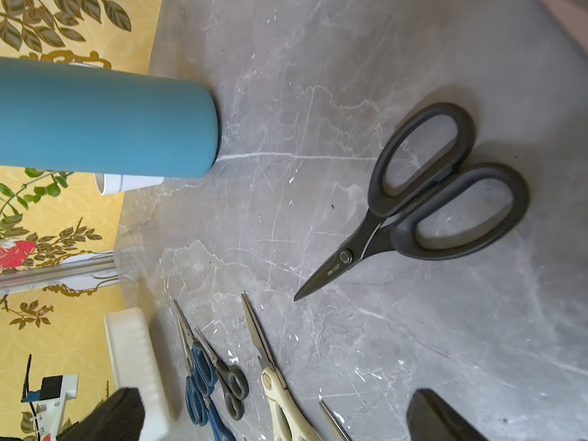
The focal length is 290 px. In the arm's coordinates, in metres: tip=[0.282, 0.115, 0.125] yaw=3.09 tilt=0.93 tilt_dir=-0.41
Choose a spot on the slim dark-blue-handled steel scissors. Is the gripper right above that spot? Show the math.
Slim dark-blue-handled steel scissors: at (201, 381)
Going straight down, the gripper lands at: (431, 307)
Gap right in the picture ≈ -0.307 m
Gap up in the picture ≈ -0.213 m
Picture right, in the arm's axes = (cos(yaw), sin(yaw)) = (cos(3.09), sin(3.09)) = (-0.999, 0.052)
Picture up, in the arm's axes = (-sin(yaw), cos(yaw)) = (-0.052, -0.999)
Move = gap right * picture right + gap up * picture up = -0.307 * (-0.999, 0.052) + (-0.213) * (-0.052, -0.999) = (0.318, 0.197) m
Target = tip + move = (0.282, 0.115) + (0.318, 0.197) = (0.600, 0.312) m
Distance to move = sqrt(0.318^2 + 0.197^2) = 0.374 m
Lined up (within 0.02 m)? 0.374 >= 0.02, so no
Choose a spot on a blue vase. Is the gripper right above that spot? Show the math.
Blue vase: at (12, 111)
Going straight down, the gripper lands at: (431, 307)
Gap right in the picture ≈ -0.226 m
Gap up in the picture ≈ 0.113 m
Picture right, in the arm's axes = (cos(yaw), sin(yaw)) = (cos(3.09), sin(3.09)) = (-0.999, 0.052)
Picture up, in the arm's axes = (-sin(yaw), cos(yaw)) = (-0.052, -0.999)
Move = gap right * picture right + gap up * picture up = -0.226 * (-0.999, 0.052) + 0.113 * (-0.052, -0.999) = (0.220, -0.125) m
Target = tip + move = (0.282, 0.115) + (0.220, -0.125) = (0.502, -0.010) m
Distance to move = sqrt(0.220^2 + (-0.125)^2) = 0.253 m
Lined up (within 0.02 m)? 0.253 >= 0.02, so no
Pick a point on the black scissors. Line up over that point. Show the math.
Black scissors: at (442, 180)
Going straight down, the gripper lands at: (431, 307)
Gap right in the picture ≈ 0.001 m
Gap up in the picture ≈ 0.068 m
Picture right, in the arm's axes = (cos(yaw), sin(yaw)) = (cos(3.09), sin(3.09)) = (-0.999, 0.052)
Picture up, in the arm's axes = (-sin(yaw), cos(yaw)) = (-0.052, -0.999)
Move = gap right * picture right + gap up * picture up = 0.001 * (-0.999, 0.052) + 0.068 * (-0.052, -0.999) = (-0.005, -0.068) m
Target = tip + move = (0.282, 0.115) + (-0.005, -0.068) = (0.277, 0.047) m
Distance to move = sqrt((-0.005)^2 + (-0.068)^2) = 0.068 m
Lined up to begin with (within 0.02 m)? 0.068 >= 0.02, so no
